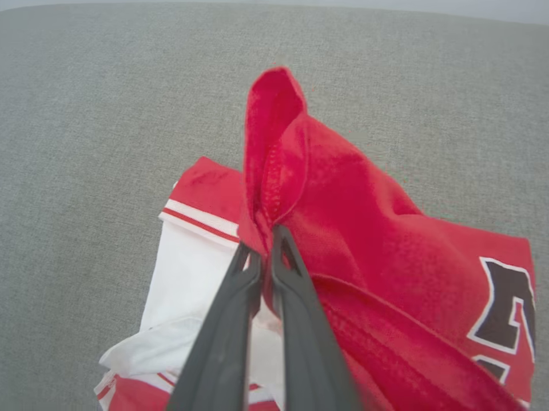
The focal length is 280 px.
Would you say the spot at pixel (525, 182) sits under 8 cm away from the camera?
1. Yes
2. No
2
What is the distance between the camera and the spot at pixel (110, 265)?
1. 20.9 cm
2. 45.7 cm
1
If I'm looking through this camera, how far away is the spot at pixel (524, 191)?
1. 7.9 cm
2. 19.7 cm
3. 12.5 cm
2
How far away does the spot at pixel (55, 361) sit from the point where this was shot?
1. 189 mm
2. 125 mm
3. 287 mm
1
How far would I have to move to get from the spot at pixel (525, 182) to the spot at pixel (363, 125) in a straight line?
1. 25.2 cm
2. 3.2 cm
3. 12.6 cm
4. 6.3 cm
3
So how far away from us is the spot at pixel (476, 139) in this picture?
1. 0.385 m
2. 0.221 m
2
